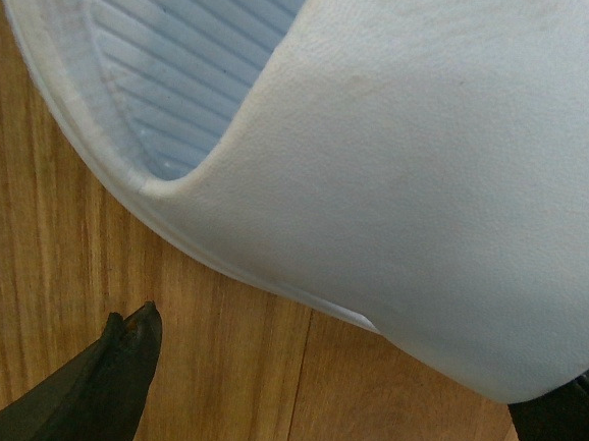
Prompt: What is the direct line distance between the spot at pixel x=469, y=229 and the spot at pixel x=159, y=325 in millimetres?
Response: about 81 millimeters

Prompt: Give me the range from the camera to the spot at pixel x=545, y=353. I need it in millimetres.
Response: about 70 millimeters

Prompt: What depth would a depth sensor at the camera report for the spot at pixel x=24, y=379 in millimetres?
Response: about 110 millimeters

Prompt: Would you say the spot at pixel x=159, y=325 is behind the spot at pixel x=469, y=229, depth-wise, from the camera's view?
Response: yes

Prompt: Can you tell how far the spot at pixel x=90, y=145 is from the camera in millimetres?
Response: about 78 millimeters

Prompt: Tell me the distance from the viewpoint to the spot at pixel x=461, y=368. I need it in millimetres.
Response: about 75 millimeters

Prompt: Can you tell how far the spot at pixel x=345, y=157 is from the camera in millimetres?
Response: about 62 millimeters

